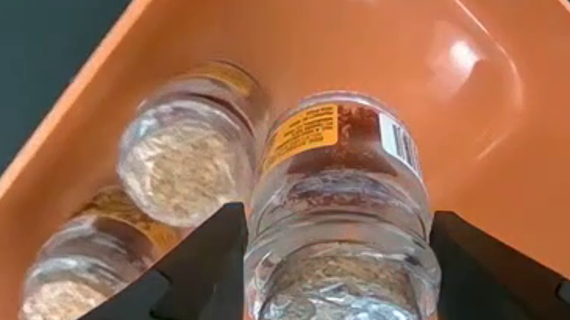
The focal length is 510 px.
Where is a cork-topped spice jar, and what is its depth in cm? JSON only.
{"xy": [341, 269], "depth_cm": 8.6}
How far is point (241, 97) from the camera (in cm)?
15.4
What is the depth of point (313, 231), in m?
0.091
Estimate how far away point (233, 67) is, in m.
0.174
